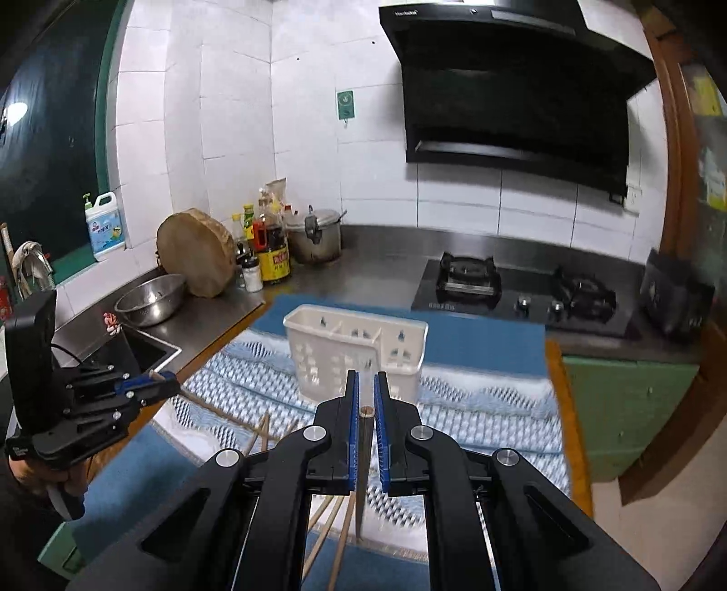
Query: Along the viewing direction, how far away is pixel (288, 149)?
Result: 1089 millimeters
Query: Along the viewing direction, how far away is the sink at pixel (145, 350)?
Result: 596 millimeters
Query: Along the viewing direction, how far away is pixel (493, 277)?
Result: 787 millimeters
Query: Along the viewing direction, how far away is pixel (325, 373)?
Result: 386 millimeters
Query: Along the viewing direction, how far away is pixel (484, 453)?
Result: 322 millimeters
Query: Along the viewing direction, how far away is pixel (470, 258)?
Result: 909 millimeters
